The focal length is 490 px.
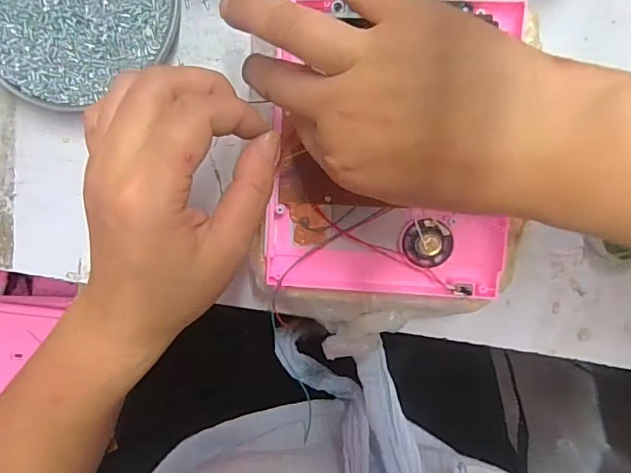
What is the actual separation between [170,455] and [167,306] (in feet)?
0.690

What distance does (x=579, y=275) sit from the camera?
0.334 metres

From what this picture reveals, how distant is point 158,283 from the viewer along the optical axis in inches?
7.89

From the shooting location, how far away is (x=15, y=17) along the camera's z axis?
286 millimetres

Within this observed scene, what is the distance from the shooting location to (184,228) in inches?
7.77

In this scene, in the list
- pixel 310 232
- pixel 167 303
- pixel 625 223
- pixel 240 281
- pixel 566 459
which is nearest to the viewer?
pixel 625 223

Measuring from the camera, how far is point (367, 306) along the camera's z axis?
29.9cm

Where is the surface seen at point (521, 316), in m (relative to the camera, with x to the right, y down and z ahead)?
(0.132, 0.052, 0.339)

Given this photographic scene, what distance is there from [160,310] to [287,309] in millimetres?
122

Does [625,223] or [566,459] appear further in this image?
[566,459]

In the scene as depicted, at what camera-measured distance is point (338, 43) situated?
0.631 feet

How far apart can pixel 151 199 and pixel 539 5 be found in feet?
0.865

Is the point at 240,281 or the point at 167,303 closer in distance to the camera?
the point at 167,303

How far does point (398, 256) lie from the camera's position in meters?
0.294

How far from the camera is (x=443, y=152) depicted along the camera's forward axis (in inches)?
7.53

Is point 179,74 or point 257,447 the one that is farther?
point 257,447

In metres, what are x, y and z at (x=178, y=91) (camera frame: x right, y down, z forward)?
(-0.060, -0.062, 0.201)

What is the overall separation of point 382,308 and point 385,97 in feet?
0.477

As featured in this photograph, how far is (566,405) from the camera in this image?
32.94 inches

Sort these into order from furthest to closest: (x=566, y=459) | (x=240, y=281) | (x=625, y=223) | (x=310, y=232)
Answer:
(x=566, y=459) → (x=240, y=281) → (x=310, y=232) → (x=625, y=223)

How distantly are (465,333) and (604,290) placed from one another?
0.088 metres

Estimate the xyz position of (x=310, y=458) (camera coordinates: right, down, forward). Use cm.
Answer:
(-0.5, 12.8, 28.5)

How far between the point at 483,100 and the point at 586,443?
80.7 cm
